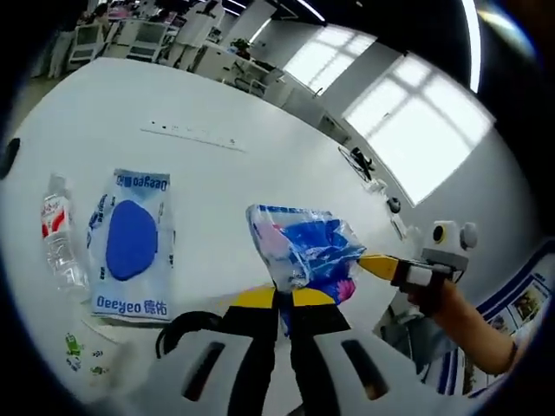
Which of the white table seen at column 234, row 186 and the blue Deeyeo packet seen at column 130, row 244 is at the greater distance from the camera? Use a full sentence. From the camera's viewpoint, the farther of the white table seen at column 234, row 186 and the blue Deeyeo packet seen at column 130, row 244 is the white table.
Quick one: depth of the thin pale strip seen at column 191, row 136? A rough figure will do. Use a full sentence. The thin pale strip seen at column 191, row 136 has a depth from the camera of 38 cm.
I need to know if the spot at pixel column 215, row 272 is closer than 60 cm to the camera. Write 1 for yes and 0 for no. 1
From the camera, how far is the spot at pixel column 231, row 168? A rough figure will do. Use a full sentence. The distance between the lens and the spot at pixel column 231, row 168 is 41 cm.
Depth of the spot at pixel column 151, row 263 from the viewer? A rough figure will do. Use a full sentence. The estimated depth of the spot at pixel column 151, row 263 from the camera is 18 cm.
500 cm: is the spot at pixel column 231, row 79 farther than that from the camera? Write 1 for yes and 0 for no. 0
